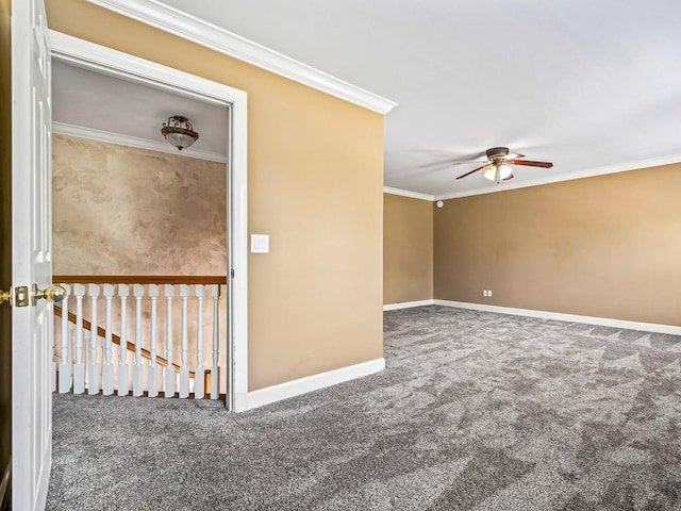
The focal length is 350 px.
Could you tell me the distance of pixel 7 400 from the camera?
1.51 meters

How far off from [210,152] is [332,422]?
142 inches

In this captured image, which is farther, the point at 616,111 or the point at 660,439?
the point at 616,111

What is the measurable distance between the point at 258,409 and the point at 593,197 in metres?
5.61

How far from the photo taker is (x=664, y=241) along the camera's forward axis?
4.68m

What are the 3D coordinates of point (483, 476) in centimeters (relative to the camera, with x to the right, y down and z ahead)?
(66, 102, 163)

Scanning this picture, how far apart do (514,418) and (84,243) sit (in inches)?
163

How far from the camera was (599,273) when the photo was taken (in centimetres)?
525

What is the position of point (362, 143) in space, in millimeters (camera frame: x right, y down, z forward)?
(185, -950, 2984)

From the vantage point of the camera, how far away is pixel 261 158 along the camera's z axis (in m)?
2.40

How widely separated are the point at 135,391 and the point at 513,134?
4328 mm

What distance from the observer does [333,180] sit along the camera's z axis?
9.20 ft

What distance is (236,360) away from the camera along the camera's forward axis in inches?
90.1

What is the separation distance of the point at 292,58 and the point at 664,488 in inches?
121

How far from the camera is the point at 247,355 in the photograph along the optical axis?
2334 mm

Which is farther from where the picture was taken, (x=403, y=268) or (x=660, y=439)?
(x=403, y=268)

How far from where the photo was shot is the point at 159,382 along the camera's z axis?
270cm

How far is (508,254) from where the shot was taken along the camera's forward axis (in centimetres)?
631

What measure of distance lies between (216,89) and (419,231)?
561cm

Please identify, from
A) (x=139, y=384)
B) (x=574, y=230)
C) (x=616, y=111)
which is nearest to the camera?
(x=139, y=384)

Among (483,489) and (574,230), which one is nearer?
(483,489)

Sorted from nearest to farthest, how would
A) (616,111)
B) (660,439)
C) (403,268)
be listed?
(660,439) → (616,111) → (403,268)

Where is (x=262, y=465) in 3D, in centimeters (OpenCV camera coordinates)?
(-38, 102, 171)
